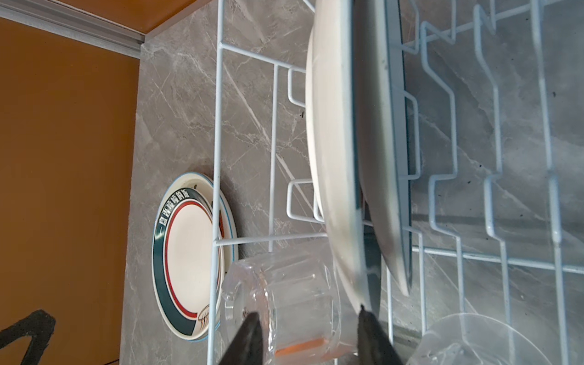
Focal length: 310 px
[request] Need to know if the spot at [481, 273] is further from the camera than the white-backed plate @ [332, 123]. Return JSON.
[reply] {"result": true}
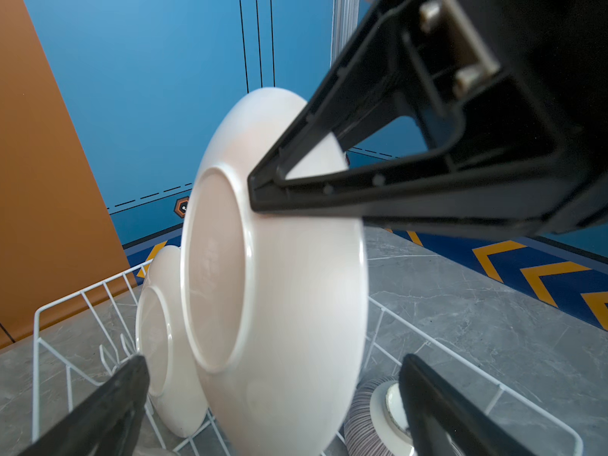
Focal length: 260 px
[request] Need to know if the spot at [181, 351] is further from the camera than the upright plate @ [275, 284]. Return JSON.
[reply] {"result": true}
